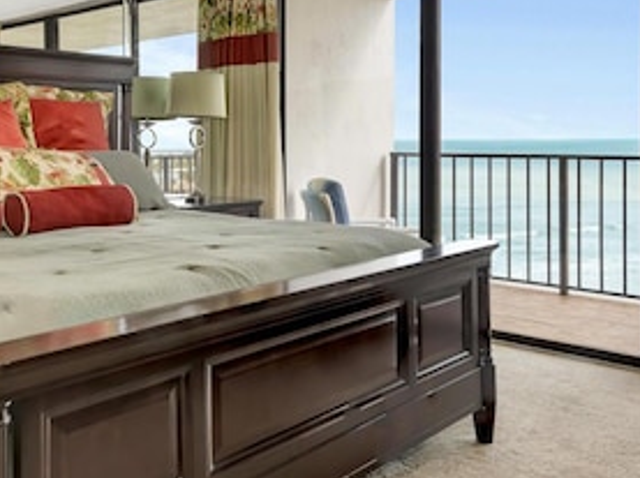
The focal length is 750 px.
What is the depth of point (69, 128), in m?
3.58
